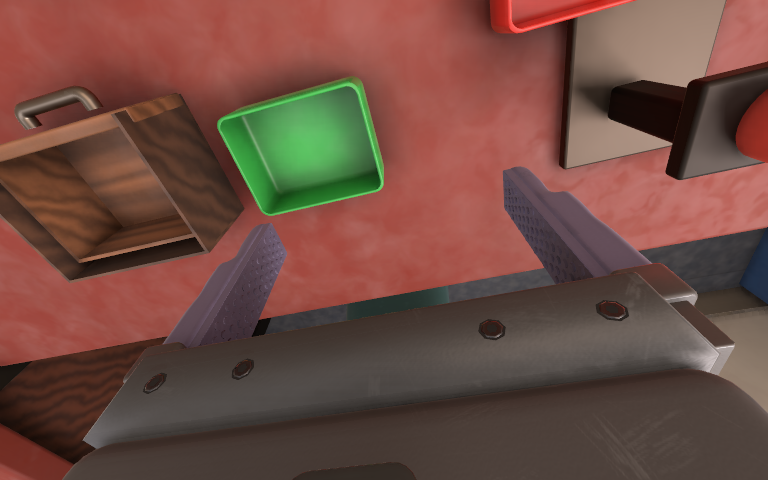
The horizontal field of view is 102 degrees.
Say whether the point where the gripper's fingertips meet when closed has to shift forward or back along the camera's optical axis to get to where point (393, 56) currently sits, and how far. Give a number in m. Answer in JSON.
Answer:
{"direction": "forward", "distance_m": 0.135}

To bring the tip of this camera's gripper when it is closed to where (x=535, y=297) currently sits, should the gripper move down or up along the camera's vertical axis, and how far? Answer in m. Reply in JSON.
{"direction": "down", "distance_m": 0.023}

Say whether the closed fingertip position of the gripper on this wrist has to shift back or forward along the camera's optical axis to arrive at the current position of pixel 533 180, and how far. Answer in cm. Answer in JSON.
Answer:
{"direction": "back", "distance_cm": 2.8}

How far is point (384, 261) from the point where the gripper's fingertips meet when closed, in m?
0.27

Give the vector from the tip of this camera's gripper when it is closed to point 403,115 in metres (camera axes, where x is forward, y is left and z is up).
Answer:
(0.163, -0.019, 0.113)

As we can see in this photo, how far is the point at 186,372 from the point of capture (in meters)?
0.07

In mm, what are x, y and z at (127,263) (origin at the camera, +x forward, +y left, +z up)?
(319, 261, -24)

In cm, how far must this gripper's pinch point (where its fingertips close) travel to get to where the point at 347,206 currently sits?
22.6

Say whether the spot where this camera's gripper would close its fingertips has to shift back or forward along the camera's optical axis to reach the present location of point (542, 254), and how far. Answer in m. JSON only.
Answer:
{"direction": "back", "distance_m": 0.041}

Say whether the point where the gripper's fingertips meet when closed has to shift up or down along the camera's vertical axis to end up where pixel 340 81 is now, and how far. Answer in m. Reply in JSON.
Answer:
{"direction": "up", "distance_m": 0.126}

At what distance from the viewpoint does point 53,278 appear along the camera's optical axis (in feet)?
1.43

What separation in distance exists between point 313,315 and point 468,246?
1.24 metres

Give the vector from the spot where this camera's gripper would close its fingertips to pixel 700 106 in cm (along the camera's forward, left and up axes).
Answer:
(2.6, -17.9, 6.4)

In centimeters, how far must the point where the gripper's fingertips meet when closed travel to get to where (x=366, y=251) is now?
25.9

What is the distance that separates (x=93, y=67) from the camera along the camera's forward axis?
0.961 ft

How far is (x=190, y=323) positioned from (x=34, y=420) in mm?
901

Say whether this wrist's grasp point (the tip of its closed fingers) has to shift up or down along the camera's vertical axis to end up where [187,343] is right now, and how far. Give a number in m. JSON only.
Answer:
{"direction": "down", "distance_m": 0.043}

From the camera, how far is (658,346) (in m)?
0.05

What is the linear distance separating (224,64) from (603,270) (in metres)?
0.34

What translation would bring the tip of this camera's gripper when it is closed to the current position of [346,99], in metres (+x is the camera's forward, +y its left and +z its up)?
(0.153, 0.038, 0.125)
